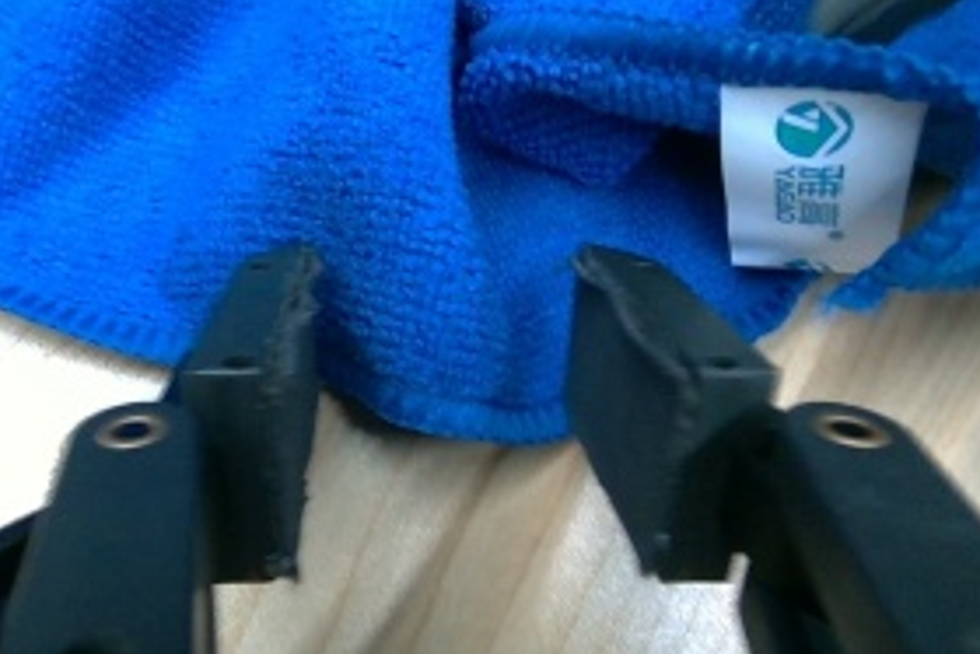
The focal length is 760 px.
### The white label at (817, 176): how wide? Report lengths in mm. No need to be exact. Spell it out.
Twenty-five millimetres

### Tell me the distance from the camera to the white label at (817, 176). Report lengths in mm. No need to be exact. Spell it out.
One hundred three millimetres

